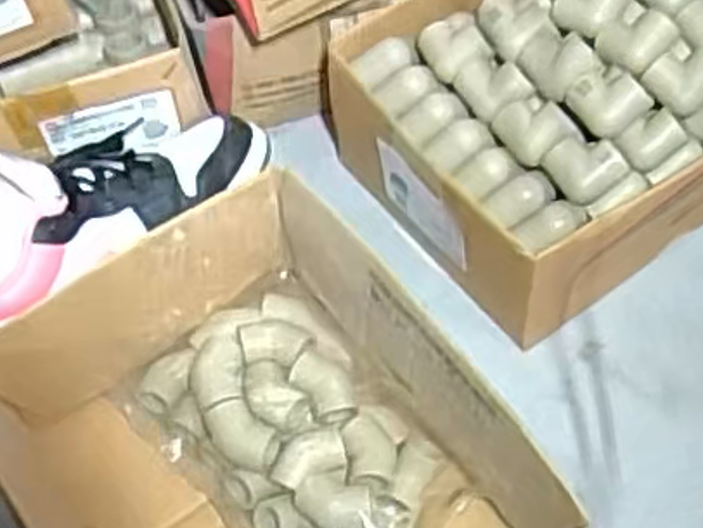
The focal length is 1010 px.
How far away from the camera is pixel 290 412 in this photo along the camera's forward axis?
2.053 feet

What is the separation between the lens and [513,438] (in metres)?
0.56

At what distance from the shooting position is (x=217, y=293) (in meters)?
0.68

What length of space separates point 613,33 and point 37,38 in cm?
37.8

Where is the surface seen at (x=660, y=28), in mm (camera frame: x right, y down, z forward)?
(201, -154, 656)

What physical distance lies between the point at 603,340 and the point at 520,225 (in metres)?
0.13

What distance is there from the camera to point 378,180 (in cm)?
74.2

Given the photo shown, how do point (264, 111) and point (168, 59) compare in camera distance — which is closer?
point (168, 59)

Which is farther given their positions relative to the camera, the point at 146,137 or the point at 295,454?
the point at 146,137

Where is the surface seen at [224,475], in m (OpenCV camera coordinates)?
(-0.079, 0.132, 0.639)

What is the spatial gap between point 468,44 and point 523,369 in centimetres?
22.3

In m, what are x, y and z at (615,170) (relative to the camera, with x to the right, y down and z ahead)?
(0.164, -0.058, 0.622)

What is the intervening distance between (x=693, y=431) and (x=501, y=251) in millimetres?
185

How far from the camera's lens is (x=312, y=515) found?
592 millimetres

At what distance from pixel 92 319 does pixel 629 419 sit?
352mm

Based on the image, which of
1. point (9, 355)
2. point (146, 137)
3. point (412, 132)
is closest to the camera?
point (9, 355)

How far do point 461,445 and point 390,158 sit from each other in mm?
210

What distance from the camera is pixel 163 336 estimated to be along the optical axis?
26.58 inches

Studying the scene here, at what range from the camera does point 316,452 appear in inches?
24.22

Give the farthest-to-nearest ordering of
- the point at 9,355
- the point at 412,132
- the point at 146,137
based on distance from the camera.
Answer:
1. the point at 146,137
2. the point at 412,132
3. the point at 9,355

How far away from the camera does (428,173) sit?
0.66 meters

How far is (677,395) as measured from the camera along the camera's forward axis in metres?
0.68

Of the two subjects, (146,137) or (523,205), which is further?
(146,137)
